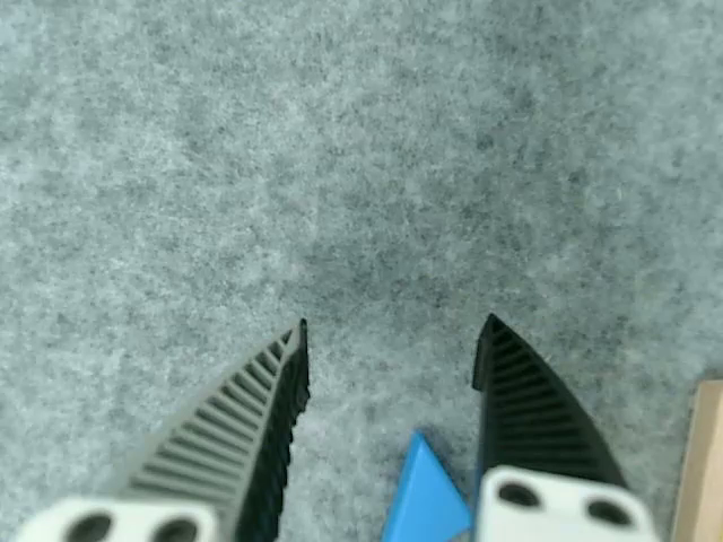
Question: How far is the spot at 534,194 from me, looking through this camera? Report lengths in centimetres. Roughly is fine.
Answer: 14 cm.

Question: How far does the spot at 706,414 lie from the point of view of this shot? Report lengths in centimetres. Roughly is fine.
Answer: 15 cm.

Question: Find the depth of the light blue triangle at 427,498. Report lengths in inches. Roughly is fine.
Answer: 6 in.

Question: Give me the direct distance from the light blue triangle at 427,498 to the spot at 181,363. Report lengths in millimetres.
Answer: 77 mm.

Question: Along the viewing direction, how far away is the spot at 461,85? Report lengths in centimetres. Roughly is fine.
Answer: 13 cm.

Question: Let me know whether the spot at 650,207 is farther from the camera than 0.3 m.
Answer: No.

